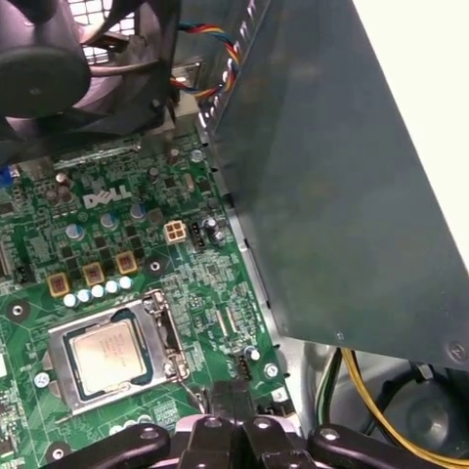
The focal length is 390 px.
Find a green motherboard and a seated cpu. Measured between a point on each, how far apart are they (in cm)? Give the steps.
Green motherboard: at (63, 254), depth: about 21.1 cm
Seated cpu: at (112, 354), depth: about 20.1 cm
Gap in the image plane: about 6.0 cm
Depth gap = 21.1 - 20.1 = 1.0 cm
Total distance = sqrt(gap in the image plane^2 + depth gap^2) = sqrt(6.0^2 + 1.0^2) = 6.1 cm
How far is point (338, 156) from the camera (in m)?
0.125
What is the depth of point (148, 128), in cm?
17.6
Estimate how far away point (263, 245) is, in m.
0.215
